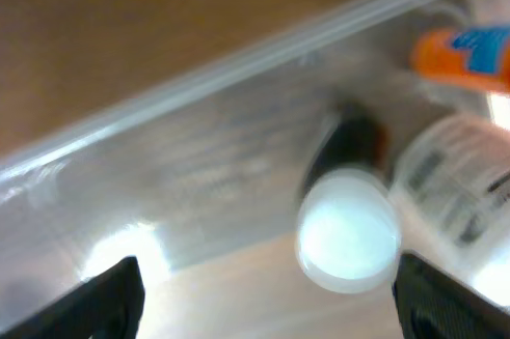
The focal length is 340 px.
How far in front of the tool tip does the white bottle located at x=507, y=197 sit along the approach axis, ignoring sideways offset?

3.5 cm

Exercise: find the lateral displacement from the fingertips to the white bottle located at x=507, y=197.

9.0 cm right

